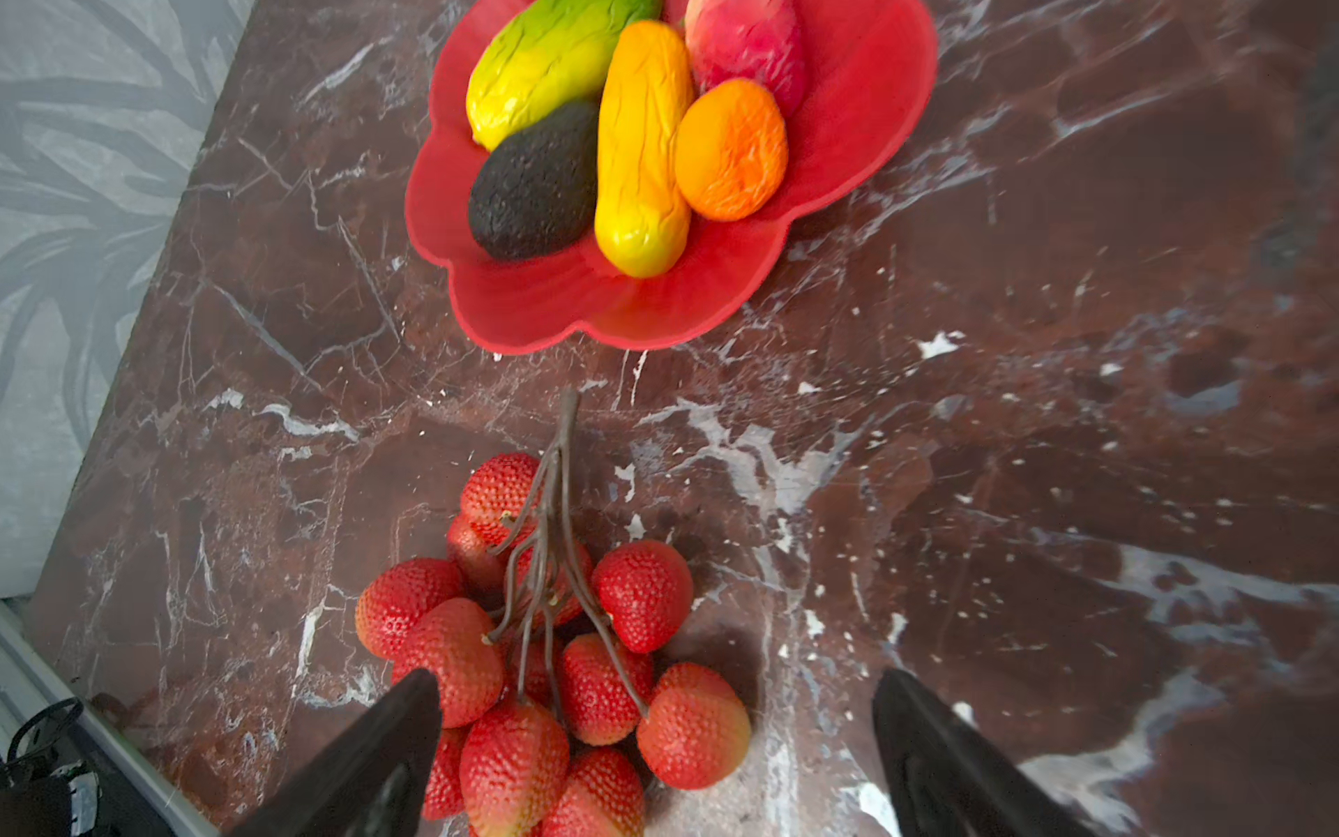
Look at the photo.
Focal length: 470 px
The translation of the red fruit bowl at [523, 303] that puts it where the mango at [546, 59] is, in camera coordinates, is 1.0 centimeters to the right, 11.8 centimeters up and 0.8 centimeters forward.
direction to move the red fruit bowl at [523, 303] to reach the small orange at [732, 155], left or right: right
